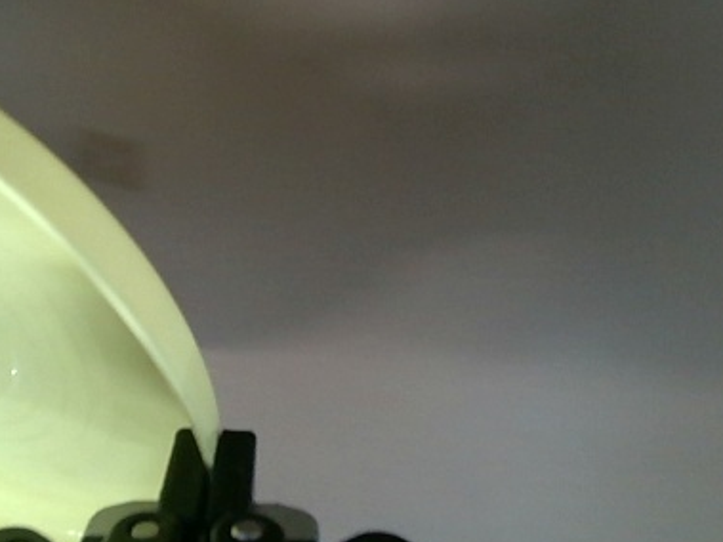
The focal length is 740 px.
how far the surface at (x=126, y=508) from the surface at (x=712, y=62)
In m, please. Roughly 0.179 metres in a straight line.
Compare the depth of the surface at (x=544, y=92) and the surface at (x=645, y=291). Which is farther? the surface at (x=645, y=291)
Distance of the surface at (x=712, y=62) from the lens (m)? Estimated at 0.200 metres.
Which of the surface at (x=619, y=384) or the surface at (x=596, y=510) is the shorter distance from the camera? Should be the surface at (x=619, y=384).
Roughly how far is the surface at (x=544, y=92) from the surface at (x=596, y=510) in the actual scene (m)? approx 0.192 metres
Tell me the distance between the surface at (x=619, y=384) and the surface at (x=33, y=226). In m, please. Approximately 0.214 metres.
